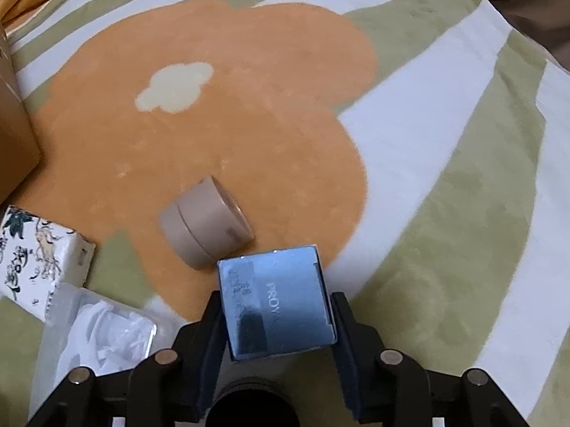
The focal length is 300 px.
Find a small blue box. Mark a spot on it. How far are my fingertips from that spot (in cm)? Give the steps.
Where the fingertips would meet: pixel (277, 308), depth ≈ 12.9 cm
Small blue box: pixel (277, 302), depth ≈ 9.9 cm
Forward = object depth − fingertip depth = 9.9 − 12.9 = -3.0 cm
Right of the fingertips ≈ 0.0 cm
Down from the fingertips ≈ -1.1 cm
Total distance = √(forward² + right² + down²) = √((-3.0)² + 0.0² + (-1.1)²) = 3.2 cm
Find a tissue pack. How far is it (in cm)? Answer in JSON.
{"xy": [37, 259], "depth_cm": 10.8}
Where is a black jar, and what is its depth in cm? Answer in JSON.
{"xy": [251, 423], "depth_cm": 9.0}
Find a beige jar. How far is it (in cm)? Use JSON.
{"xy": [203, 229], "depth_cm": 11.5}
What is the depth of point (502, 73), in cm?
22.0
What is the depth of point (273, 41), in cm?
18.6
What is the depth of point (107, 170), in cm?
14.5
